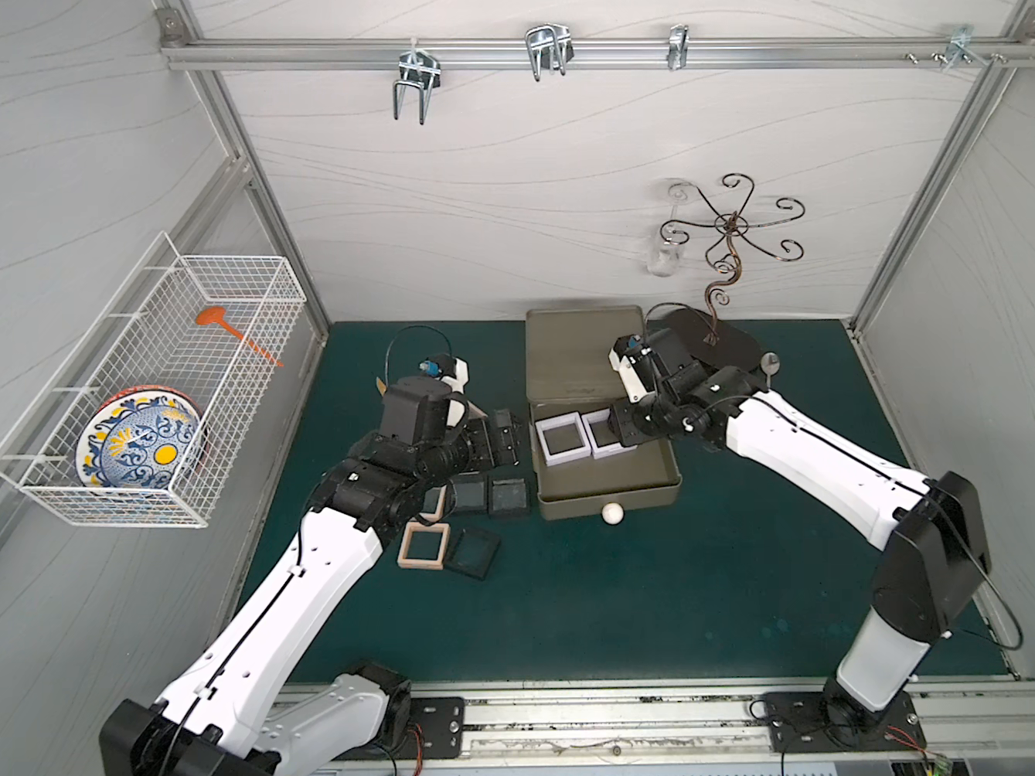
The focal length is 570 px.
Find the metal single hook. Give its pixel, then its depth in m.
(678, 49), 0.799 m
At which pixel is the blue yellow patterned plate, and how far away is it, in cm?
(137, 436), 63.3 cm
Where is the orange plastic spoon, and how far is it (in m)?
(212, 315), 0.794 m
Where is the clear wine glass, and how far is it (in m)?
(675, 194), 0.974 m
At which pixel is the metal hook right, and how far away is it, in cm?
(960, 42), 78.0 cm
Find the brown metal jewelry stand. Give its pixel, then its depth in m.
(707, 338), 1.187 m
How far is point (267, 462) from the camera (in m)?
1.058
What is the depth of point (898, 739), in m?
0.738
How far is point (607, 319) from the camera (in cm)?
95.6
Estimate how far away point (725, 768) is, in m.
0.731
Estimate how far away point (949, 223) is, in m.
1.011
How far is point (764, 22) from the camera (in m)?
0.803
